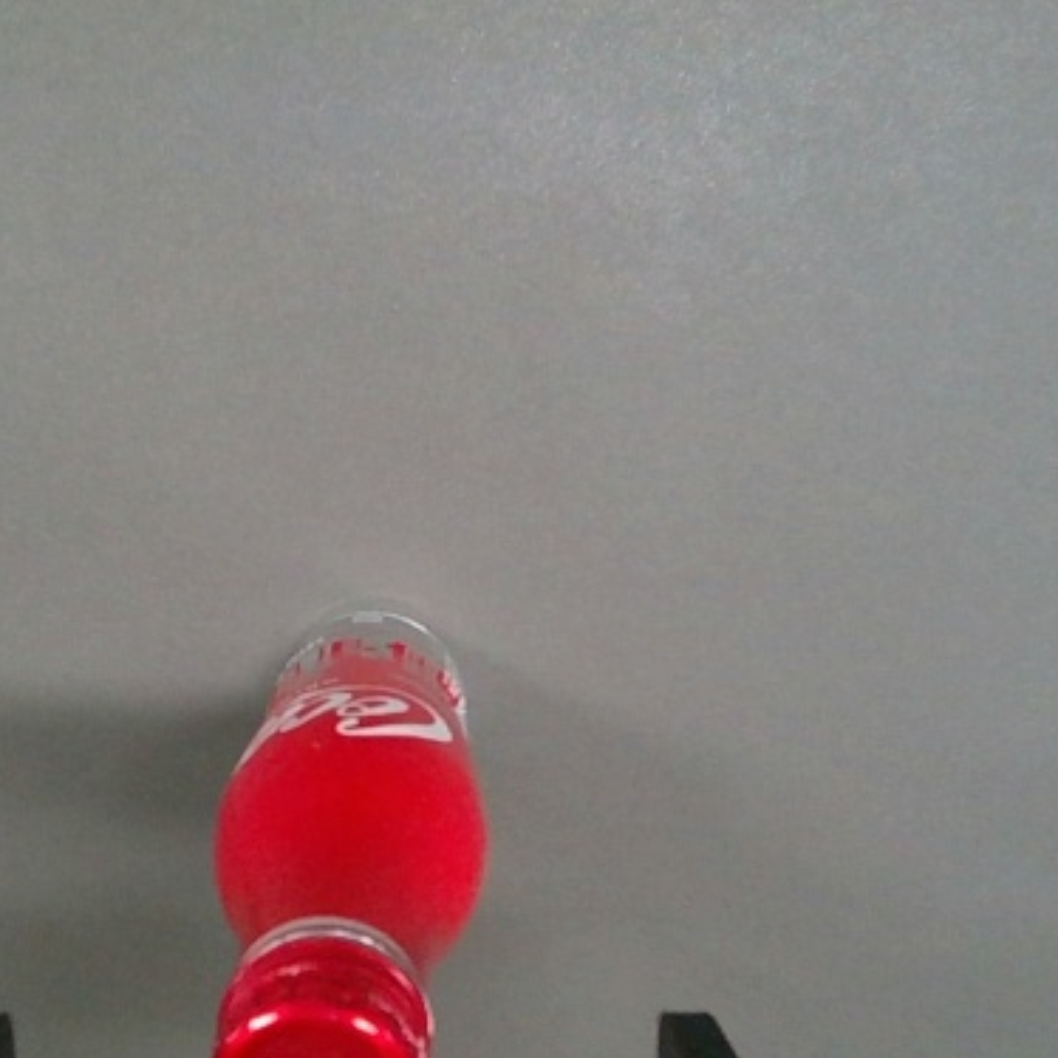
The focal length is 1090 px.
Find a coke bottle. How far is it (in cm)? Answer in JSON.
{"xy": [352, 830], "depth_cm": 16.6}
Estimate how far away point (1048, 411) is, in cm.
29.3
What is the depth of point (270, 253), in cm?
28.1
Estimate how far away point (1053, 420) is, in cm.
29.4
